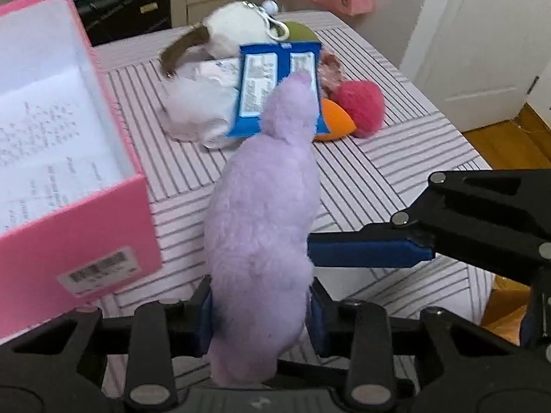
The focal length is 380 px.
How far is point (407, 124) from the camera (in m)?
0.394
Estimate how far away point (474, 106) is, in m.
1.246
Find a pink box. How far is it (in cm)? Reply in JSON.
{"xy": [2, 208], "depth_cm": 27.2}
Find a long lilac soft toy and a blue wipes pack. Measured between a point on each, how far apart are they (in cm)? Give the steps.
Long lilac soft toy: at (263, 206), depth ≈ 13.9 cm
Blue wipes pack: at (266, 64), depth ≈ 35.3 cm
Gap in the image plane ≈ 13.3 cm
Depth gap = 35.3 − 13.9 = 21.4 cm
Total distance = √(gap in the image plane² + depth gap²) = √(13.3² + 21.4²) = 25.2 cm
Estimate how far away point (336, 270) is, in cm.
28.0
